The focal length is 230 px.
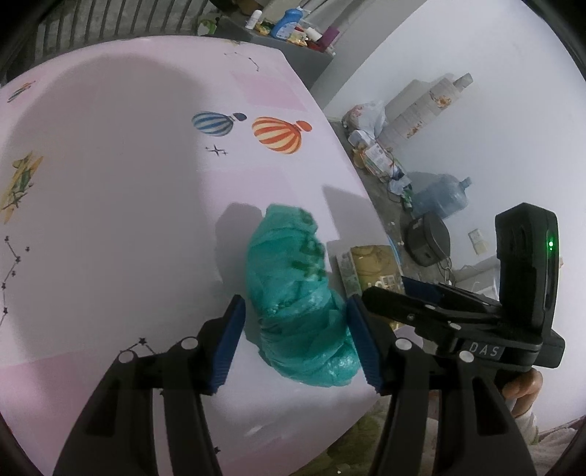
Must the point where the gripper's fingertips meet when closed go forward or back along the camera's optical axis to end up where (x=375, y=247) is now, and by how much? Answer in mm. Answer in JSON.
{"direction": "forward", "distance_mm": 46}

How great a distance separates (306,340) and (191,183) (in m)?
0.132

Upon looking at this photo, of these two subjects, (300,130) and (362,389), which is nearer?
(362,389)

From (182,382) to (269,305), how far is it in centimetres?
5.2

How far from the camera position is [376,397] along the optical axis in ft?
0.504

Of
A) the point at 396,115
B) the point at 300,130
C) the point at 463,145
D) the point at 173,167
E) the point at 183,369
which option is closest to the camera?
the point at 183,369

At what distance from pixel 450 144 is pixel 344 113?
2.533 feet

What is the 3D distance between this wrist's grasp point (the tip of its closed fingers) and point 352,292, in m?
0.060

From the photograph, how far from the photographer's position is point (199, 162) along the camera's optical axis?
0.160 metres

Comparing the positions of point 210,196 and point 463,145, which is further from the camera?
point 463,145

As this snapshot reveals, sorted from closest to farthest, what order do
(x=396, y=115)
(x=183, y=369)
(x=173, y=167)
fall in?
(x=183, y=369) → (x=173, y=167) → (x=396, y=115)

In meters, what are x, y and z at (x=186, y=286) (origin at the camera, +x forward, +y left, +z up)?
(0.122, 0.063, -0.024)

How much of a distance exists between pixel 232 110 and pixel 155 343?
0.225 m

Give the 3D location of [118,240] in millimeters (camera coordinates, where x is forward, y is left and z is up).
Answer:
(109, 107, 4)

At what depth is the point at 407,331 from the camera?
0.198 m

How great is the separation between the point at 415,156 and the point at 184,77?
1624 millimetres

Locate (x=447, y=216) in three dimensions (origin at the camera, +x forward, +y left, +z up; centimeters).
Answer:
(124.0, -103.0, 20.4)

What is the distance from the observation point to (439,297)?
6.78 inches

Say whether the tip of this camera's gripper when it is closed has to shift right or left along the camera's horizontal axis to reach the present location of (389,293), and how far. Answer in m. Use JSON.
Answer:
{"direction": "right", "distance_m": 0.065}

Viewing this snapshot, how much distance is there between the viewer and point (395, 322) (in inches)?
5.72

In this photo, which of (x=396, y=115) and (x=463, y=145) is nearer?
(x=463, y=145)

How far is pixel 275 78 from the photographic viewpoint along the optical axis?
28.3cm

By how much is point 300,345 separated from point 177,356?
0.178 feet

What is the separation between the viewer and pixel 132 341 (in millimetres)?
93

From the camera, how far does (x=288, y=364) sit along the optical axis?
0.324 ft

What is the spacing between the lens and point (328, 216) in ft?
0.677

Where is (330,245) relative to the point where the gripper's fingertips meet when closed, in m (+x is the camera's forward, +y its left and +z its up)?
(0.062, -0.033, 0.036)
